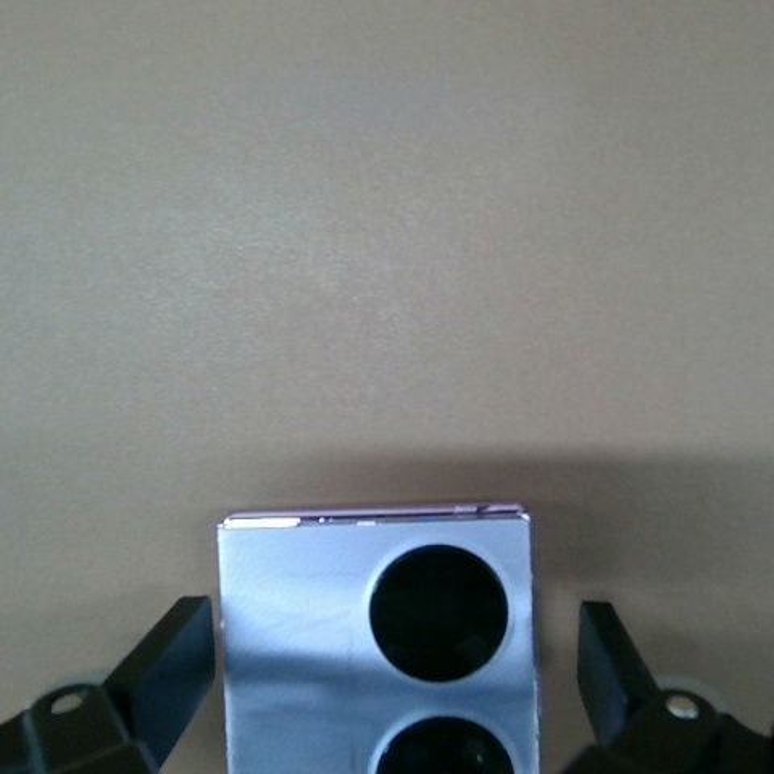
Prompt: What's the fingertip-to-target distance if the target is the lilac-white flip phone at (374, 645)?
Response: 0.030 metres

